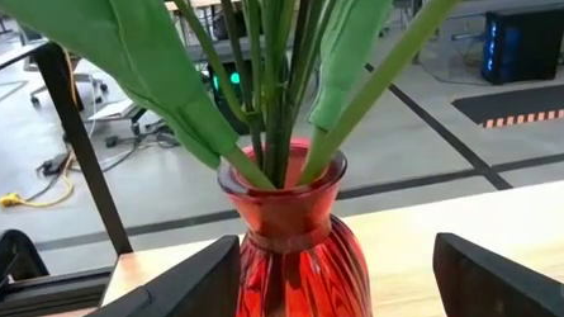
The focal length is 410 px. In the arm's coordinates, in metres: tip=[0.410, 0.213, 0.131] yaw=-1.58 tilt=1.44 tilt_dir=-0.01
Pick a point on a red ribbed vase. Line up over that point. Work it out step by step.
Red ribbed vase: pixel (299, 292)
Where the gripper would land: (340, 309)
Gap right in the image ≈ -0.011 m
Gap up in the image ≈ 0.000 m
Image right, in the arm's axes = (cos(yaw), sin(yaw)) = (cos(-1.58), sin(-1.58)) = (-0.009, -1.000)
Image up, in the arm's axes = (-sin(yaw), cos(yaw)) = (1.000, -0.009)
Move = gap right × image right + gap up × image up = -0.011 × (-0.009, -1.000) + 0.000 × (1.000, -0.009) = (0.000, 0.011) m
Target = tip + move = (0.410, 0.213) + (0.000, 0.011) = (0.410, 0.224) m
Length of the move = √(0.000² + 0.011²) = 0.011 m
Lined up already (within 0.02 m)? 0.011 < 0.02, so yes
